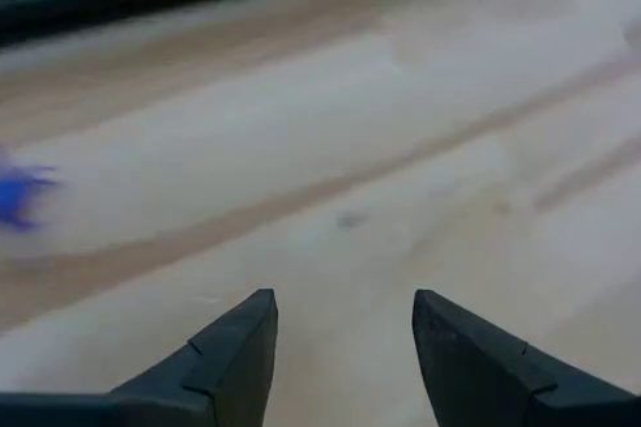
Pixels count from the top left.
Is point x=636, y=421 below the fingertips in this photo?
yes

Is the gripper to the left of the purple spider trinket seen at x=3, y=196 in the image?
no

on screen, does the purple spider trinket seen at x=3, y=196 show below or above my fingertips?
above

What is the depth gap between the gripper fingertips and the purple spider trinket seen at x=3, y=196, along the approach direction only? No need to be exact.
0.04 meters

